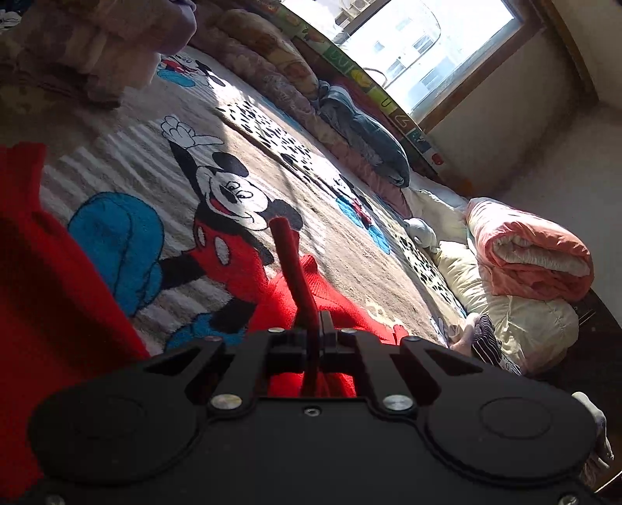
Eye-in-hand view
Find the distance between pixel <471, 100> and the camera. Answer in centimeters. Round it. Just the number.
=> 144
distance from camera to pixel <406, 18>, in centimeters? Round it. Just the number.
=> 125
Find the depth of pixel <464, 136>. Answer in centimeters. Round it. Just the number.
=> 157
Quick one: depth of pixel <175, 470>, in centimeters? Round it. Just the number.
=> 4
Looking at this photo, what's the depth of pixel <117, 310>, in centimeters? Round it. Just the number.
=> 12
